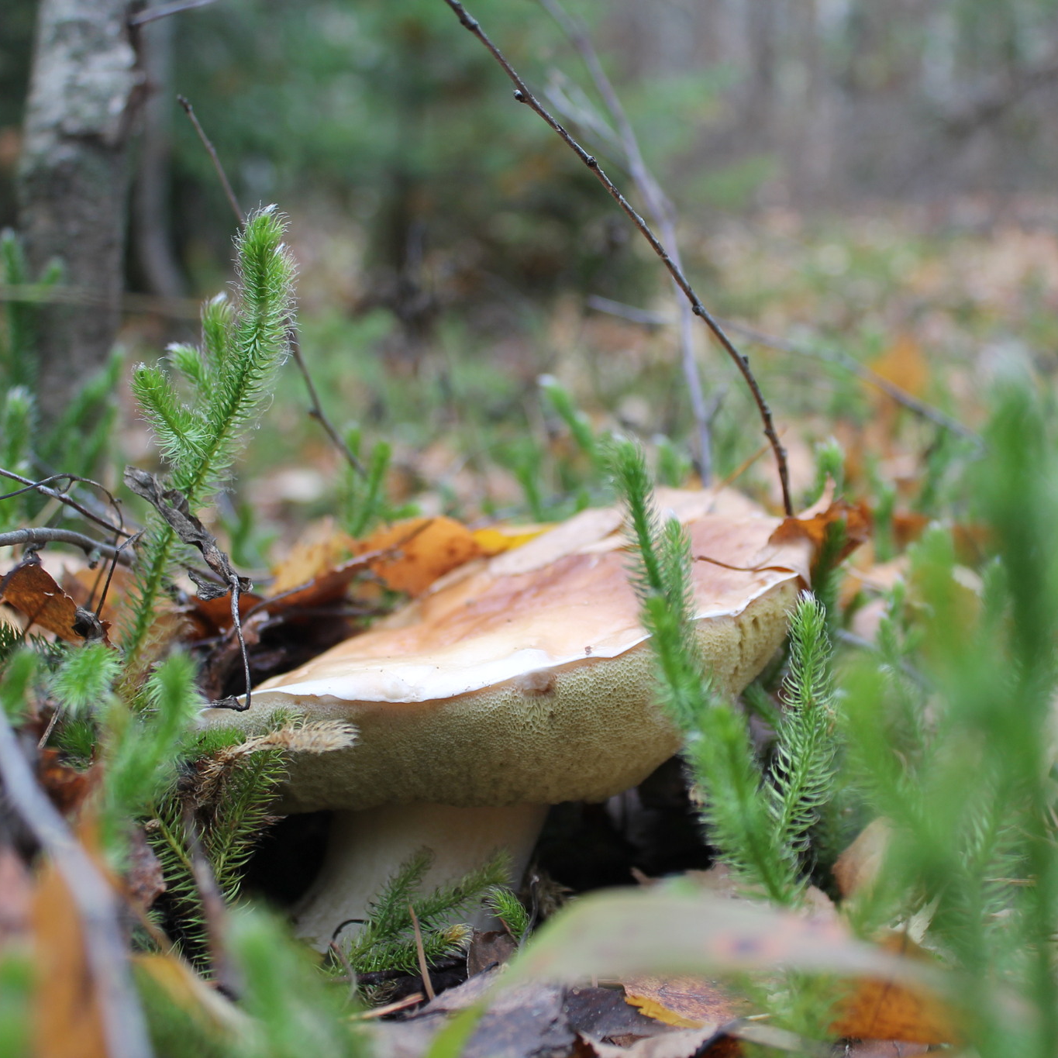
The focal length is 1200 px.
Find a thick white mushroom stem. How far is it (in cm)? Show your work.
Pixel: (403, 839)
Endpoints: (298, 906), (546, 808)
Apparent size = √((546 - 298)² + (906 - 808)²) = 267 px
Physical size ≈ 6.4 cm
Depth = focal length × physical size / apparent size = 1200 × 6.4 / 267 = 28.8 cm
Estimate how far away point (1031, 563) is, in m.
0.149
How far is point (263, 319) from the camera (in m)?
0.241
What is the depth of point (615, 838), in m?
0.322
